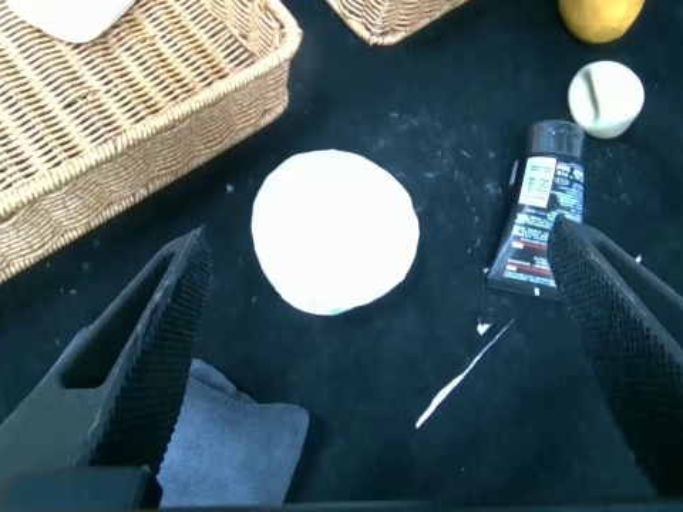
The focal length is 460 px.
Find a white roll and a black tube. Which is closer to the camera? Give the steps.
White roll: at (336, 225), depth ~ 28.3 cm
Black tube: at (547, 172), depth ~ 32.9 cm
Compare the depths: 28.3 < 32.9
Closer: white roll
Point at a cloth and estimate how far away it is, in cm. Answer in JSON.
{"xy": [234, 448], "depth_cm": 22.5}
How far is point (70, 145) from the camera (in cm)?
29.7
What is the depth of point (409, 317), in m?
0.312
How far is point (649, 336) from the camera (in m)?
0.082
